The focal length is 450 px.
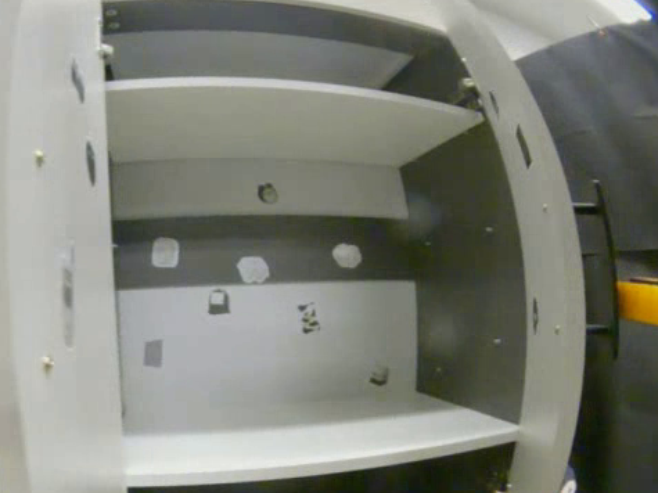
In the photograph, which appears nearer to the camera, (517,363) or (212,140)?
(517,363)

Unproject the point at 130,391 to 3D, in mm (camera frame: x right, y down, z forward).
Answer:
(-281, 237, 559)

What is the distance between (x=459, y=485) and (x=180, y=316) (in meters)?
0.492

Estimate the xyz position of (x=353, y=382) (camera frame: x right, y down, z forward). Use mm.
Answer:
(49, 242, 693)

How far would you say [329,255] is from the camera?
71.3 cm

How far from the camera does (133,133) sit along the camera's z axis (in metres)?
0.537

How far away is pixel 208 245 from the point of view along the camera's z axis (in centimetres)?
64.5

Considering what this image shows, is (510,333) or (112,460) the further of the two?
(510,333)

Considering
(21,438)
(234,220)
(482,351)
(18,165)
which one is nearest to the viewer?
(21,438)

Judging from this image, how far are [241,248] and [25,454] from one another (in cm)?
57.2

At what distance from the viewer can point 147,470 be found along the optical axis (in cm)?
31.0

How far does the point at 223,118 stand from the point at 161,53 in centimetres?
20.2

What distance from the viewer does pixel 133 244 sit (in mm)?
603

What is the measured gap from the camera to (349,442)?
43.2cm

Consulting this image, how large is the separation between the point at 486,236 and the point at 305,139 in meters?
0.289

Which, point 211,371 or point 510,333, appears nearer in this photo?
point 510,333

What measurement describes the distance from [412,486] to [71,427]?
638 millimetres

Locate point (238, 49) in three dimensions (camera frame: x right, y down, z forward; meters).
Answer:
(-0.100, -0.359, 0.637)

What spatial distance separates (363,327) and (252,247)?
0.749 ft

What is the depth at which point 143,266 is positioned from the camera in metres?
0.602

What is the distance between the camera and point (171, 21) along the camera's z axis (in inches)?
20.63

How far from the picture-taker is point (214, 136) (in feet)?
1.943

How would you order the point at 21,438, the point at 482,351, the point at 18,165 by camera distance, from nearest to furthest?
the point at 21,438
the point at 18,165
the point at 482,351
